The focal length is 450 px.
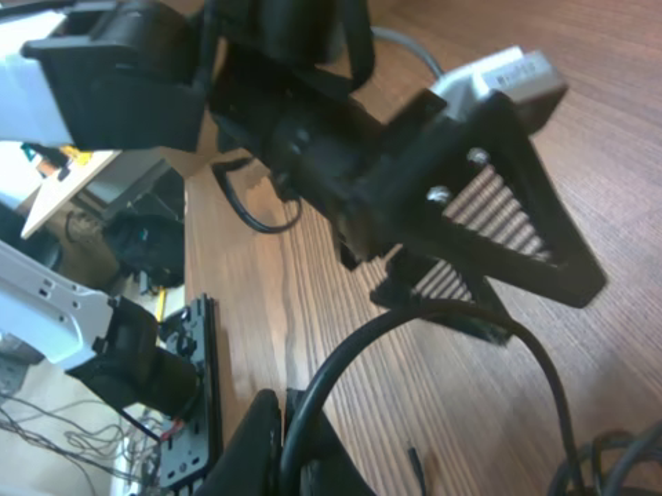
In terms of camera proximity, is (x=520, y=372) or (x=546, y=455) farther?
(x=520, y=372)

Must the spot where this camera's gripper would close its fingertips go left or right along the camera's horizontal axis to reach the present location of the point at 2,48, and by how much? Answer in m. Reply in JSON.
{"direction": "left", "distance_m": 0.148}

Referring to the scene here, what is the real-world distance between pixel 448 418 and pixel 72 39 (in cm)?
34.8

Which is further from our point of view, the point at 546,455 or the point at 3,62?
the point at 546,455

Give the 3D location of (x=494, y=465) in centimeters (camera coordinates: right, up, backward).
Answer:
(11.2, -14.9, -31.8)

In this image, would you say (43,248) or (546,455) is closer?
(546,455)

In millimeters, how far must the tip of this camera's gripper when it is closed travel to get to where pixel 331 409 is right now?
338

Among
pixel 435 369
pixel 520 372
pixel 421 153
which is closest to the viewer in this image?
pixel 421 153

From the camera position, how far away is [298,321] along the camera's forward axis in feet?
1.64

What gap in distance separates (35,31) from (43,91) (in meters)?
0.03

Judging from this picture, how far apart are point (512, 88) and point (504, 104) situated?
6.9 centimetres

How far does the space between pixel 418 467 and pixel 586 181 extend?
0.28 m

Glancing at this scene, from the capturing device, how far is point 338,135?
0.21 meters

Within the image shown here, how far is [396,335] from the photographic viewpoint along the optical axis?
42.0cm

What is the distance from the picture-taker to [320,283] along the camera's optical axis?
515mm

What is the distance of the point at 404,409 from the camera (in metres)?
0.38

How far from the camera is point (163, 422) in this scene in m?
0.47

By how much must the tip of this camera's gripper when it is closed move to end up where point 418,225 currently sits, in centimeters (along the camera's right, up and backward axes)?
(3.9, 4.2, -6.4)

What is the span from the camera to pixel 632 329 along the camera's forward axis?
32.1 centimetres

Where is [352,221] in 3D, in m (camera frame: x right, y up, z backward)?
(0.008, 0.011, -0.184)

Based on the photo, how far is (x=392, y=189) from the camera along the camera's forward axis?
0.512 feet

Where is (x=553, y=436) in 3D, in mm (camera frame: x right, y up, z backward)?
(147, -125, -310)

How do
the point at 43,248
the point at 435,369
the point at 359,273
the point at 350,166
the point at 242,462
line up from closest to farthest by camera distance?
the point at 242,462
the point at 350,166
the point at 435,369
the point at 359,273
the point at 43,248

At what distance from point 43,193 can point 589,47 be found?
222.5 centimetres

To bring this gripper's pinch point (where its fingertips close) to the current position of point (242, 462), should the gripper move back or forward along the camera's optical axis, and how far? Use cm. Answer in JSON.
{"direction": "back", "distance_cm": 3.3}

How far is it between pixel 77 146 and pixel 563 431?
339 mm

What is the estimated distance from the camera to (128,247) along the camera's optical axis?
6.972 feet
